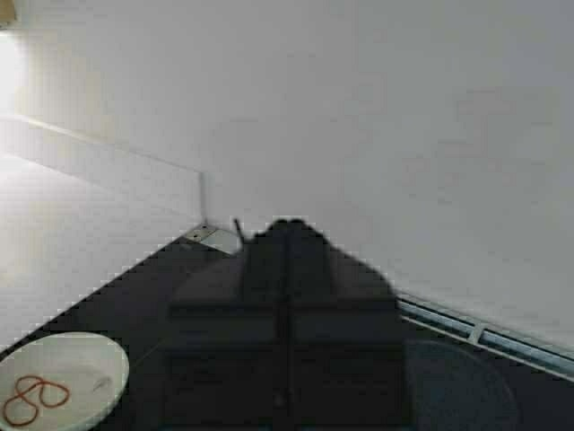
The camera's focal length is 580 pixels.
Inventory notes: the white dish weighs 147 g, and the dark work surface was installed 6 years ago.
Query: What's the additional depth of the spot at pixel (21,194) compared with the spot at pixel (48,341), in centimetres?
Result: 44.3 cm
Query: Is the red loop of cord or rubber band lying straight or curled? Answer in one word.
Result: Curled
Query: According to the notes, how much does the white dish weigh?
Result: The notes say the white dish weighs 147 g.
Query: Which is farther from the spot the photo was taken from, the spot @ (58,377) or the spot at pixel (436,274)?
Result: The spot at pixel (436,274)
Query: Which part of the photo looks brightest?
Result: The upper left edge is brightest, where light glares on the white wall.
Query: Please report the distance between the lens and the spot at pixel (144,318). (Unit: centimetres)
Result: 82.9 cm
Query: Determine whether the spot at pixel (552,161) is positioned farther from the camera than the spot at pixel (473,300).
Result: Nope
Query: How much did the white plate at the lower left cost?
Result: The photo doesn't show what the plate cost, so I can't tell.
